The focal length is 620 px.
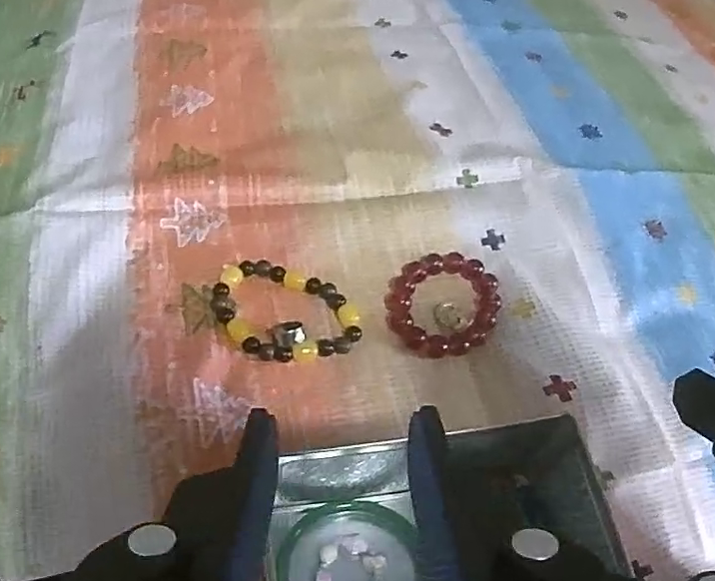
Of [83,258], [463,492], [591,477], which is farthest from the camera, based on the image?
[83,258]

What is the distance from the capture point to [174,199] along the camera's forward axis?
391 millimetres

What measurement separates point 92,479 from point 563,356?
26.9 centimetres

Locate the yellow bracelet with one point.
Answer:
(292, 312)

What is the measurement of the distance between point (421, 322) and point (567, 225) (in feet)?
0.46

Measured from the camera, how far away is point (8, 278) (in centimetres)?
33.3

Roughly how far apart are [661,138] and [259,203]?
1.227ft

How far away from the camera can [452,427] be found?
1.063ft

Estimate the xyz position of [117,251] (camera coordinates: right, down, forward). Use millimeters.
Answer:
(-148, -24, 358)

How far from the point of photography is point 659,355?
0.36 meters

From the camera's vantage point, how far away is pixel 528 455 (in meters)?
0.27

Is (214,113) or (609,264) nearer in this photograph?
(609,264)

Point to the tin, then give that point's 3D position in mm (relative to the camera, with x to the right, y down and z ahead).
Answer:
[569,469], at (95, 80, 255)

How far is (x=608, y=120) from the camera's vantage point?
0.51 metres

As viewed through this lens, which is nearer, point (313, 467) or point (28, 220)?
point (313, 467)

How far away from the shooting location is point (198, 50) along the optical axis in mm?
494

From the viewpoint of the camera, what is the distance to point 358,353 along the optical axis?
344 mm

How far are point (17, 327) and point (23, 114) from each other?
0.21 m

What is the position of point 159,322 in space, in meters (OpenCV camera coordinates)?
(-0.111, 0.018, 0.332)
